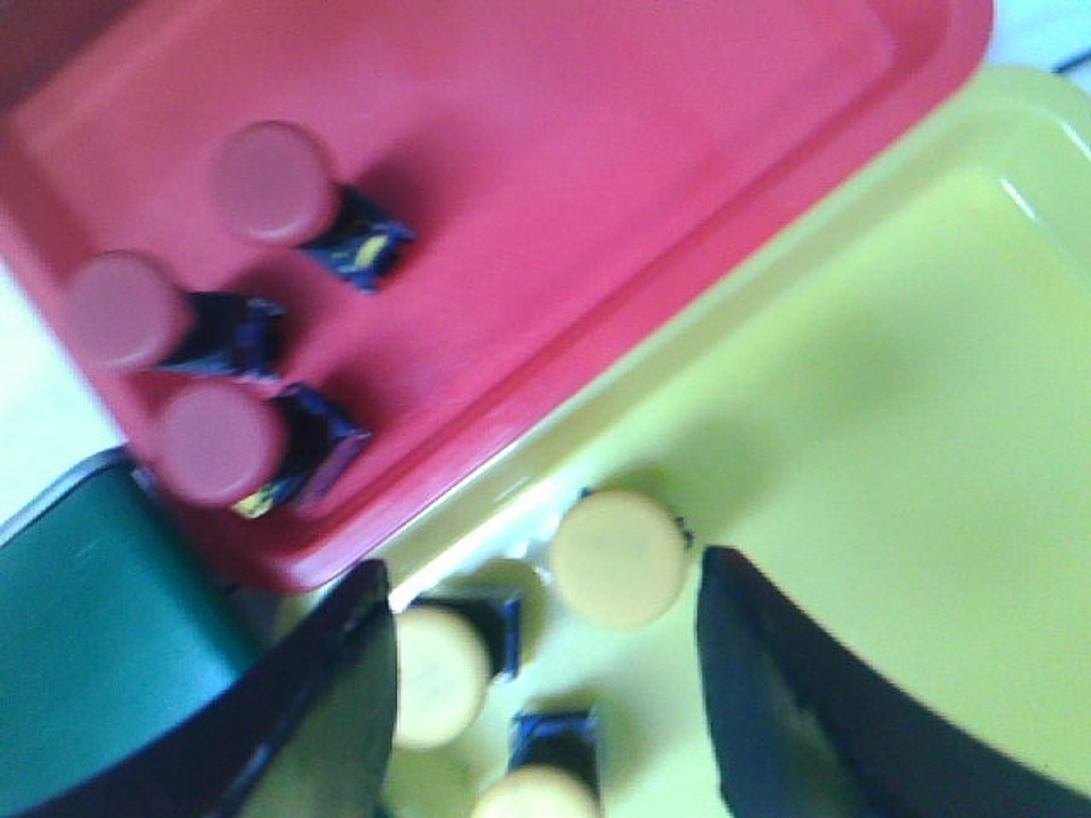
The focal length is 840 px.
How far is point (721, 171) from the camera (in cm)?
30.3
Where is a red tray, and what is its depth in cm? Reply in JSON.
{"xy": [585, 161], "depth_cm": 31.1}
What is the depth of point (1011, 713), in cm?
28.1
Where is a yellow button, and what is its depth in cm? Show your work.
Pixel: (619, 544)
Edges: (549, 558), (686, 558)
Size in the image = 686 - 549 = 137 px
Real size ~ 3.7 cm
Distance = focal length * real size / size in the image = 840 * 3.7 / 137 = 22.7 cm
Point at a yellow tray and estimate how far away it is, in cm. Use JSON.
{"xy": [861, 416], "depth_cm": 29.3}
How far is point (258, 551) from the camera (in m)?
0.286
